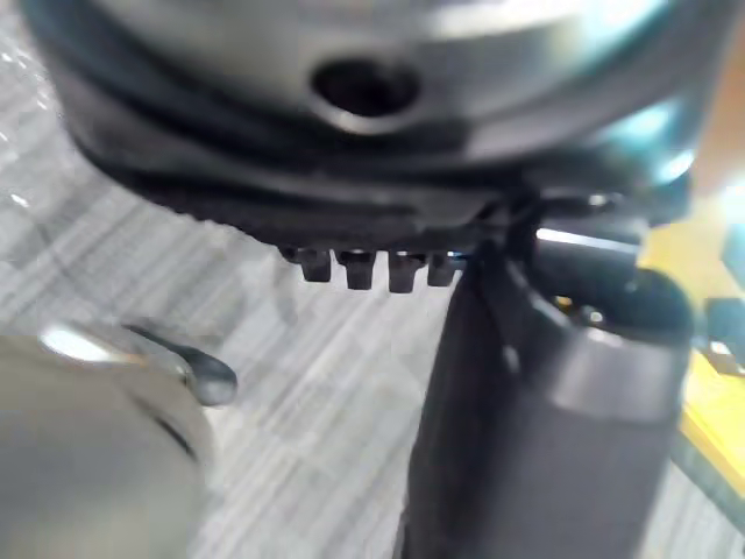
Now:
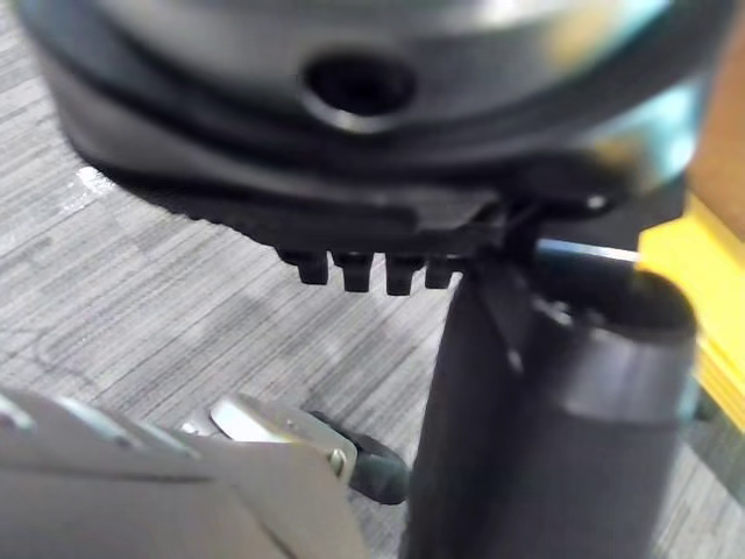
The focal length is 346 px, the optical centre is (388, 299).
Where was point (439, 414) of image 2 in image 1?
on the gripper
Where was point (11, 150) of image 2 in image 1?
out of view
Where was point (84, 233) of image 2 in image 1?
out of view
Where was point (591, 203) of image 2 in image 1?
on the gripper
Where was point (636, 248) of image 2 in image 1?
on the gripper
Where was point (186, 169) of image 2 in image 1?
on the gripper
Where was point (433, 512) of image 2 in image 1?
on the gripper
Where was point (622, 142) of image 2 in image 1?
moved
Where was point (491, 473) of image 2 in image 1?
on the gripper
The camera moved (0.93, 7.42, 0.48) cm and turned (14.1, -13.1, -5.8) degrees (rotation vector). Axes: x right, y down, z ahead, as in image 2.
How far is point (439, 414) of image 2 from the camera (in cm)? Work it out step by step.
Match in image 1: it moves with the camera, so can't triangulate
Depth ~ 6.6 cm
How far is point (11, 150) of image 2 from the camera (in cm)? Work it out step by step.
Match in image 1: out of view, so can't triangulate
Depth ~ 57.7 cm
